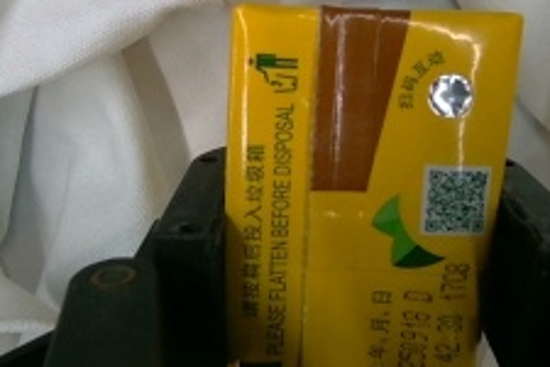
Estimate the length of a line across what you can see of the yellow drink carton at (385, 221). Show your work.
Actual span ≈ 3.4 cm
Edge pixels: (226, 216), (492, 225)
Apparent span = √((492 - 226)² + (225 - 216)²) = 266 px
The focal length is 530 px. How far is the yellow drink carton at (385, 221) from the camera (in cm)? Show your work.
Depth = focal length · actual span / apparent span = 530 · 3.4 / 266 = 6.8 cm
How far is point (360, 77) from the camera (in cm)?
6.1
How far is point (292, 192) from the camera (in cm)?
6.5
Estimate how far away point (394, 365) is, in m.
0.070
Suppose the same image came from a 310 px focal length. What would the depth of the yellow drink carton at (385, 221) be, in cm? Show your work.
Depth = focal length · actual span / apparent span = 310 · 3.4 / 266 = 4.0 cm
